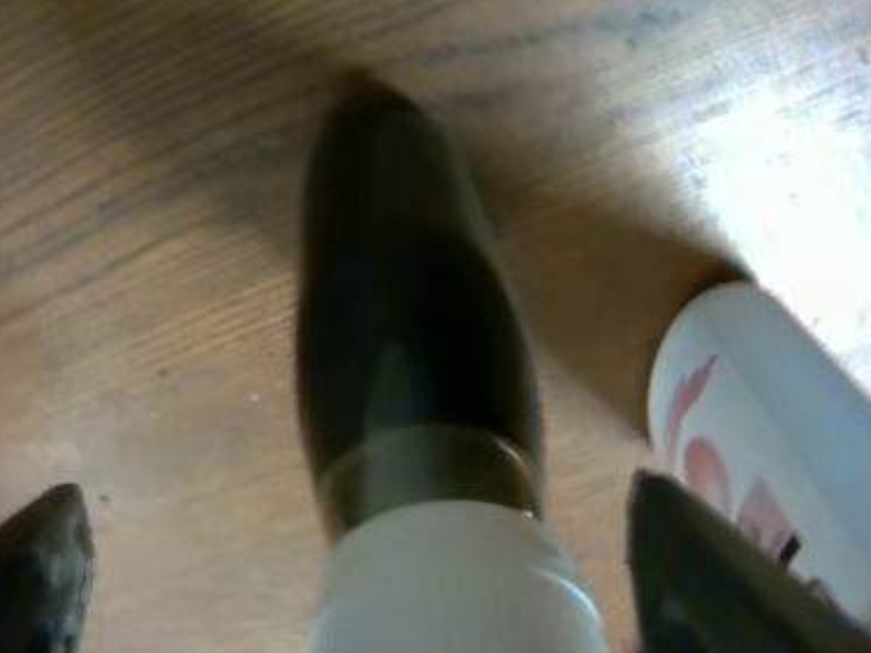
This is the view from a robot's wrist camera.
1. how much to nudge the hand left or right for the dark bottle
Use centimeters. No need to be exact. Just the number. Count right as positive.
1
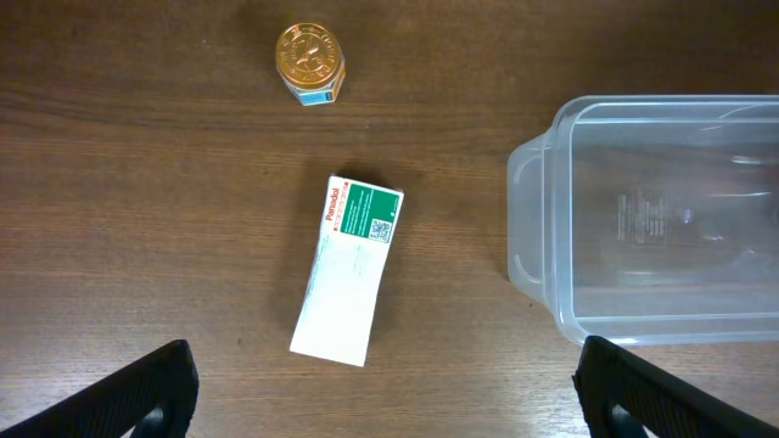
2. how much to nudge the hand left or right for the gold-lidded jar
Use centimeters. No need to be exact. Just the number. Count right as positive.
-5
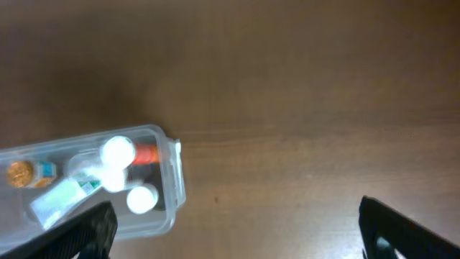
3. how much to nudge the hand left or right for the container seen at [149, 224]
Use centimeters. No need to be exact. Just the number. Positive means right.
-10
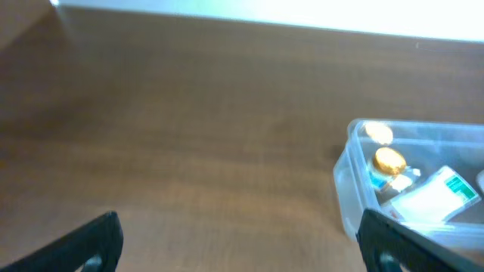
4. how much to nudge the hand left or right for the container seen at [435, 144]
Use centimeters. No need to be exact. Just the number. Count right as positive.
26
